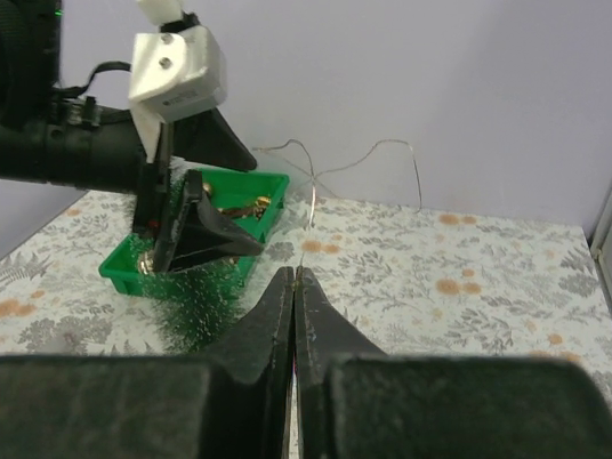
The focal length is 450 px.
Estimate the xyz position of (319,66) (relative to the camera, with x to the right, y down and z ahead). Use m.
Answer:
(0.025, -0.309, 0.841)

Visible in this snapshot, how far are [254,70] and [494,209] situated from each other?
1.845 ft

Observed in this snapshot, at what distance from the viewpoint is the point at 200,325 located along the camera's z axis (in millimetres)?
544

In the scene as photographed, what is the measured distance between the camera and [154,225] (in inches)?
11.86

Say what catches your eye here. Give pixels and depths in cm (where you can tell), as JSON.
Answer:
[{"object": "tray", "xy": [259, 185], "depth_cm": 100.3}, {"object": "thin wire", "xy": [313, 203]}]

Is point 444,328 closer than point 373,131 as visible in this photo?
Yes

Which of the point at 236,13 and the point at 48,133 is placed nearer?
the point at 48,133

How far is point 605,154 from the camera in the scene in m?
0.79

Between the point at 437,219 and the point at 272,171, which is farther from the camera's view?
the point at 272,171

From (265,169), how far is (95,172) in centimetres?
75.2

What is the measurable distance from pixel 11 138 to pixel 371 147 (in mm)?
734

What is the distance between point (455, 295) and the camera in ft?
2.47

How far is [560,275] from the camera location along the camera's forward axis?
2.542ft

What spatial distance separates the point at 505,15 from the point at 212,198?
67.9 cm

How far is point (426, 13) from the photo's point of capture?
0.73m

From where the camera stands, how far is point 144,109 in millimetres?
246

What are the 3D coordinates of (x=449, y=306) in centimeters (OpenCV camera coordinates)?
(23.2, 12.5, 73.2)

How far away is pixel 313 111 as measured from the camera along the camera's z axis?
2.952 feet
